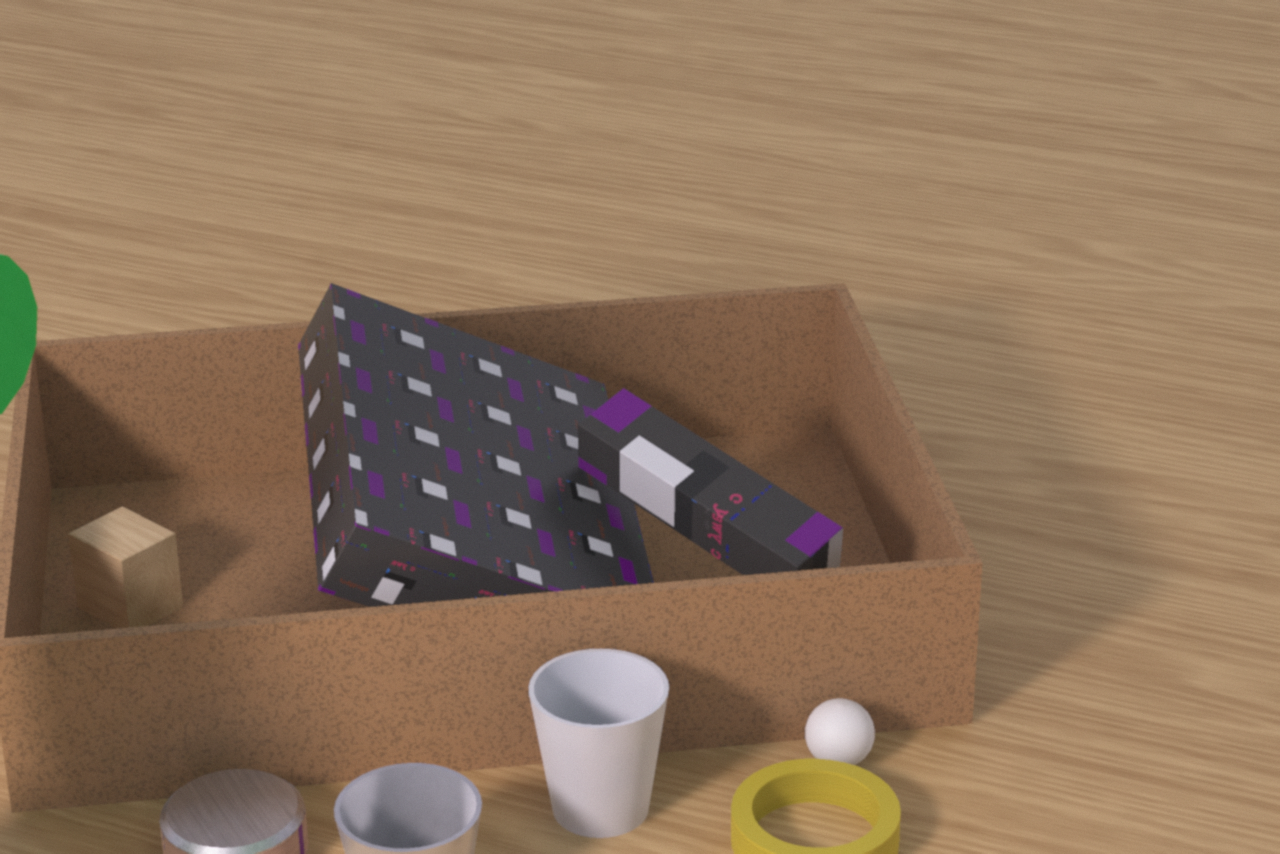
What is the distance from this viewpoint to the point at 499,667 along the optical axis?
1667mm

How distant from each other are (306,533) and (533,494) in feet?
0.81

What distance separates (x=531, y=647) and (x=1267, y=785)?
1.508 feet

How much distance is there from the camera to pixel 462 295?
228.8cm

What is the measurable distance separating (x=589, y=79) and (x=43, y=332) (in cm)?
70.2

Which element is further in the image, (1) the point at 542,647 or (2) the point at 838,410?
(2) the point at 838,410

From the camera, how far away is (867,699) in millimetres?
1719

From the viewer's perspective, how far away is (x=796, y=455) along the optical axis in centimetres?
204.0

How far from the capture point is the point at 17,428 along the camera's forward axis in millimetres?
1842

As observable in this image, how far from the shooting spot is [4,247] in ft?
7.80

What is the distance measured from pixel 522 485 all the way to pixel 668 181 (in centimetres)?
77.4

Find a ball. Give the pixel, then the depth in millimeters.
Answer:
(840, 731), 1674 millimeters

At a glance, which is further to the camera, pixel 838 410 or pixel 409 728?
pixel 838 410

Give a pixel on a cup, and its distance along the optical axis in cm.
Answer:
(599, 758), 160.0 cm

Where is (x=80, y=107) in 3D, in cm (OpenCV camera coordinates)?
(-54.3, -31.0, 265.8)

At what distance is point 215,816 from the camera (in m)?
1.60

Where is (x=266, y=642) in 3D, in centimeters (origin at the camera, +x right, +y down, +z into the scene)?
(-22.3, 12.9, 163.4)

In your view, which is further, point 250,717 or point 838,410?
point 838,410

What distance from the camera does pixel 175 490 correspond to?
78.77 inches
